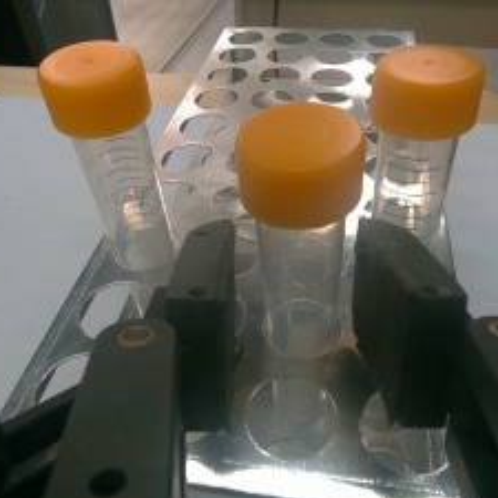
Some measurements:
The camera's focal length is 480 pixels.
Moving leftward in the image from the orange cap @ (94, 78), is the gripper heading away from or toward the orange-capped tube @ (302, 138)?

away from

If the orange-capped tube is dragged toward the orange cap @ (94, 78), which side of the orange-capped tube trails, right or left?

right

